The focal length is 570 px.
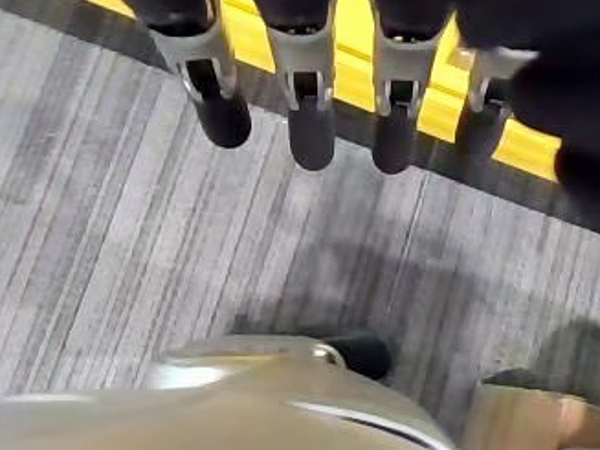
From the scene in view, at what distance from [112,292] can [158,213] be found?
94mm

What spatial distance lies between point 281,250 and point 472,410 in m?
0.269

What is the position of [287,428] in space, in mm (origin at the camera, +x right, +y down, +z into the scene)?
(-4, 58, 158)

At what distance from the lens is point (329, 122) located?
7.39 inches

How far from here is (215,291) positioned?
610 mm

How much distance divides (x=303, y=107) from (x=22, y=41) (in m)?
0.587

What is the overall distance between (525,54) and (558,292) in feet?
1.783

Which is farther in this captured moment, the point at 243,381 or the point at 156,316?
the point at 156,316

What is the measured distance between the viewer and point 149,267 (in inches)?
24.07

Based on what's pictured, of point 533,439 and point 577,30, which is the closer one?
point 577,30

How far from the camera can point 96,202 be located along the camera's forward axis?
2.059 feet

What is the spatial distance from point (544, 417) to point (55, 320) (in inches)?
18.65

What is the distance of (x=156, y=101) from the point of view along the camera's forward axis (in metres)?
0.657

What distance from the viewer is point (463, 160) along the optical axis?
65.2 cm

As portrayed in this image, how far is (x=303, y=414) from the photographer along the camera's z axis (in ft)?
0.550

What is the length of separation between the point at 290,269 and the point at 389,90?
1.493 feet

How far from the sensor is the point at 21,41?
0.666 metres

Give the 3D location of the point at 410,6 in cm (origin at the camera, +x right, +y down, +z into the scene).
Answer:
(2.3, -4.4, 12.4)

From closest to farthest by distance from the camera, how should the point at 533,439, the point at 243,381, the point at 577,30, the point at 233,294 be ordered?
the point at 577,30
the point at 243,381
the point at 533,439
the point at 233,294

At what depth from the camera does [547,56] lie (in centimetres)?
6.7

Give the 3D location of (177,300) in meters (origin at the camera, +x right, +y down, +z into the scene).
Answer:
(-0.126, 0.080, 0.605)

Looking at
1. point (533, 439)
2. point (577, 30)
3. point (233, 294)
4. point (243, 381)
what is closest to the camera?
point (577, 30)
